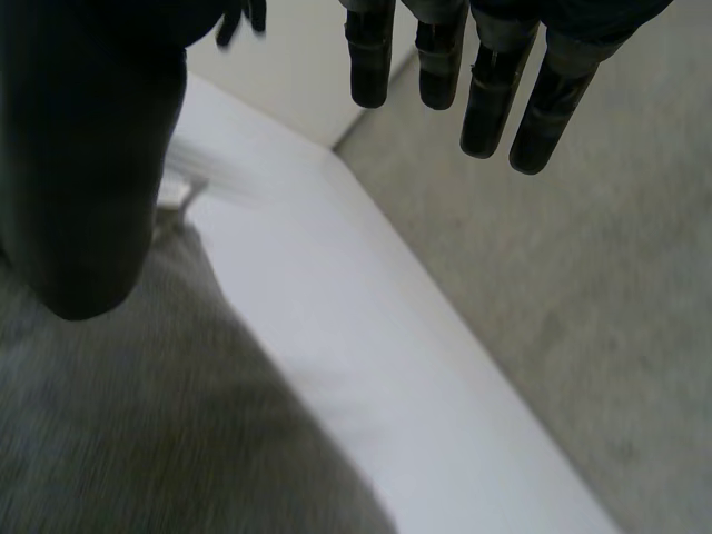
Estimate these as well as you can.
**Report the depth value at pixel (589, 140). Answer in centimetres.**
The depth is 66.8 cm.

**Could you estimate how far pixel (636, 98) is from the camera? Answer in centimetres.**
The depth is 63.6 cm.

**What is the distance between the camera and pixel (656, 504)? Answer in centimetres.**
The depth is 54.5 cm.

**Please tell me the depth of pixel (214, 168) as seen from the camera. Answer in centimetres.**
Close to 53.2 cm.

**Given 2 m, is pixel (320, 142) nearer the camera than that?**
Yes.

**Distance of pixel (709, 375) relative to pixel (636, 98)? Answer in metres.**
Best guess: 0.394 m.

